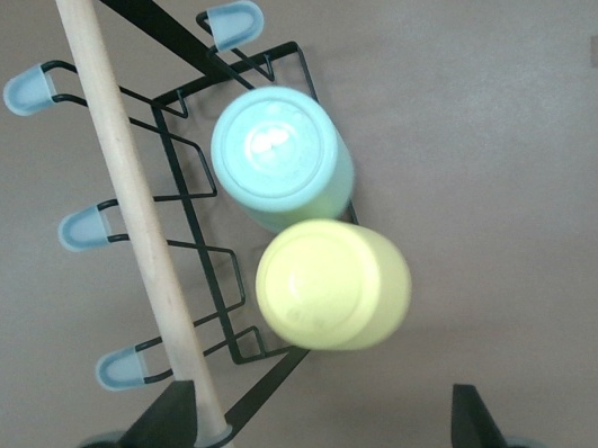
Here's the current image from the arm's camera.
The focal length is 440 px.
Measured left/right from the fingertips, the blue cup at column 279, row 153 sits 2 centimetres to the left.
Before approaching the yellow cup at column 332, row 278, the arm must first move 0 centimetres to the right and 4 centimetres up.
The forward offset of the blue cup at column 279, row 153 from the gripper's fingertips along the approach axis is 4 centimetres.
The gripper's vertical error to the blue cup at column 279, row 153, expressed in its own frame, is 9 centimetres up.
